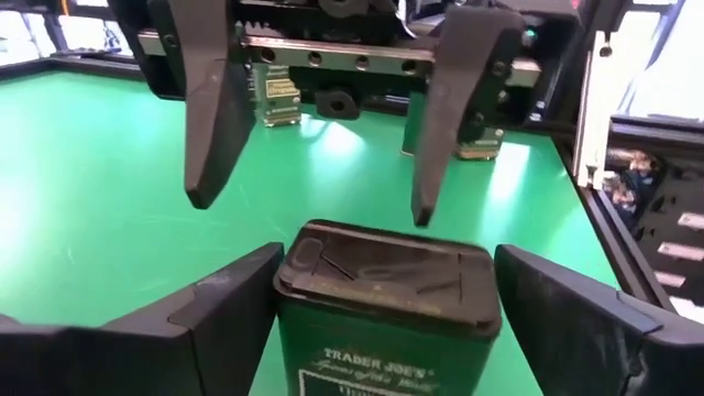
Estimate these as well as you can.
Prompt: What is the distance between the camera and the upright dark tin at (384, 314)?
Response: 8.1 cm

